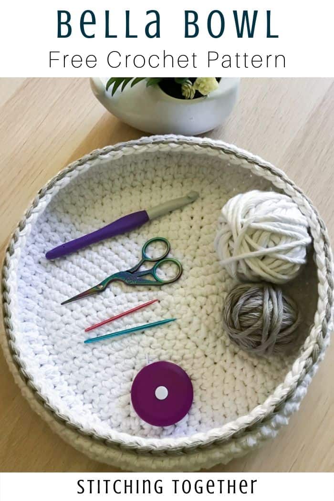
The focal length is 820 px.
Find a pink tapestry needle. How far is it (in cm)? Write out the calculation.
Pixel: (120, 315)
Edge pixels: (84, 330), (158, 299)
Apparent span = √((158 - 84)² + (330 - 299)²) = 80 px
Real span ≈ 6.6 cm
Depth = focal length · real span / apparent span = 820 · 6.6 / 80 = 67.7 cm
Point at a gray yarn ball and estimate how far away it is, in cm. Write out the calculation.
Pixel: (261, 318)
Edge pixels: (226, 298), (294, 338)
Apparent span = √((294 - 226)² + (338 - 298)²) = 79 px
Real span ≈ 6.1 cm
Depth = focal length · real span / apparent span = 820 · 6.1 / 79 = 63.3 cm
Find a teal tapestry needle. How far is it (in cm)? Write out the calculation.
Pixel: (130, 330)
Edge pixels: (84, 342), (176, 319)
Apparent span = √((176 - 84)² + (342 - 319)²) = 95 px
Real span ≈ 7.8 cm
Depth = focal length · real span / apparent span = 820 · 7.8 / 95 = 67.3 cm
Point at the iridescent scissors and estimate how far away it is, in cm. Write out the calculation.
Pixel: (137, 274)
Edge pixels: (62, 303), (176, 259)
Apparent span = √((176 - 62)² + (303 - 259)²) = 122 px
Real span ≈ 10.3 cm
Depth = focal length · real span / apparent span = 820 · 10.3 / 122 = 69.2 cm
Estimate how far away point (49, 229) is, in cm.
70.8
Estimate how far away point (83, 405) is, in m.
0.656
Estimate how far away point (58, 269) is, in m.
0.701
